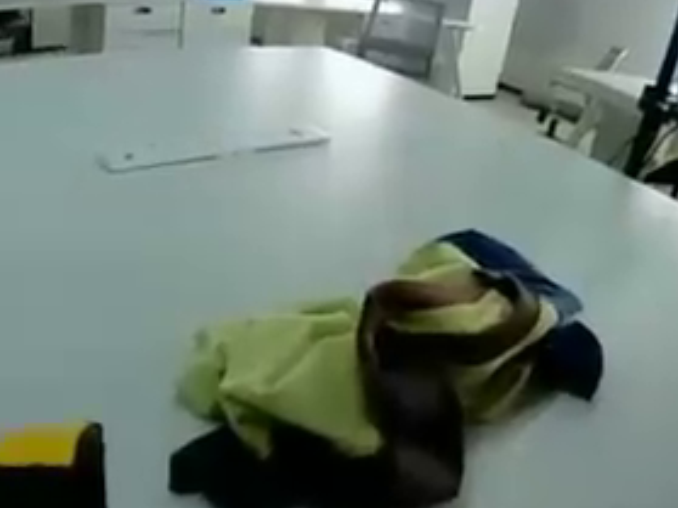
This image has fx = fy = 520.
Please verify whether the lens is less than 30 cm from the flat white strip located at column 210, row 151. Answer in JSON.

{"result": false}

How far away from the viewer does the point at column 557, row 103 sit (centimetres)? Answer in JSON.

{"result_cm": 303.3}

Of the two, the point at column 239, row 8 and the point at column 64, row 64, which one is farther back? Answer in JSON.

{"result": "point at column 239, row 8"}

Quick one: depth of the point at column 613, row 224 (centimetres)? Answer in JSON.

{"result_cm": 58.1}

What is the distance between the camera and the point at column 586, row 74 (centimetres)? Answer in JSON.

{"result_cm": 223.8}

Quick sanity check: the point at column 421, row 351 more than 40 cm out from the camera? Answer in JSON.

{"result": false}

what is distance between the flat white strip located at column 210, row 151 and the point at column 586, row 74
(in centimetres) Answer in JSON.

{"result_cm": 229.9}

